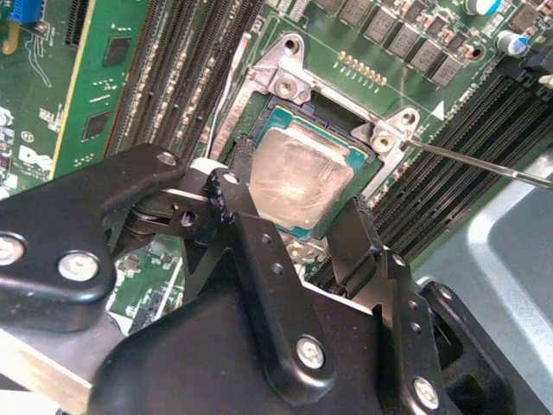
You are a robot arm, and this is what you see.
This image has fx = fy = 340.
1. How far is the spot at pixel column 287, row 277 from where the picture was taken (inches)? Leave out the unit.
3
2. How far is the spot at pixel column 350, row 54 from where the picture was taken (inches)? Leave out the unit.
5
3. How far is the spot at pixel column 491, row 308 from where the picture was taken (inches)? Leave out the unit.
6
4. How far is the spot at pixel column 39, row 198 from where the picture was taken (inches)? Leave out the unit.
3
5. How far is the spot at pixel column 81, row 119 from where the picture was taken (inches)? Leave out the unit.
5
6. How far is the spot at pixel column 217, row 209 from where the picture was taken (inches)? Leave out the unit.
4
